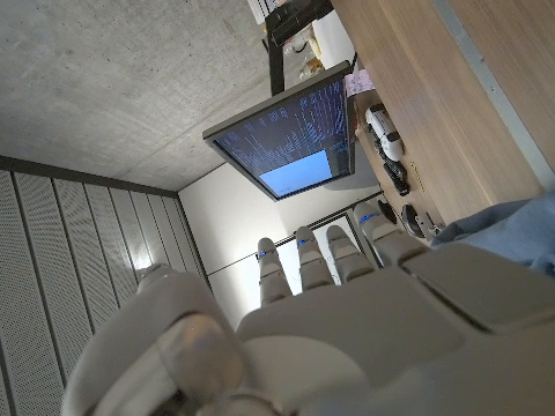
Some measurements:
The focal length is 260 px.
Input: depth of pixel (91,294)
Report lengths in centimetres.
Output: Around 135 cm.
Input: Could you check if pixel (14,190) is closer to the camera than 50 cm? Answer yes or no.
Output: no
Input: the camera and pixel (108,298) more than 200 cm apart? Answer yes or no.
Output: no
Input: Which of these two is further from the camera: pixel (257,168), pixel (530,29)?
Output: Pixel (257,168) is the more distant one.
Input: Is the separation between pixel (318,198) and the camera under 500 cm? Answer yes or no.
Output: yes
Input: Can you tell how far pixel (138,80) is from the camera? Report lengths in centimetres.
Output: About 122 cm.
